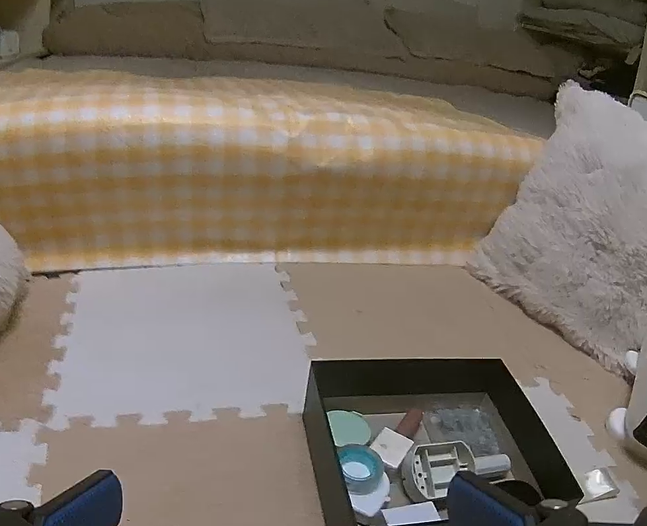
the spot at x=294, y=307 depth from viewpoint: 63 centimetres.
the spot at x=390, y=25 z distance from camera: 188 centimetres.
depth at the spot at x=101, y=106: 55 centimetres.
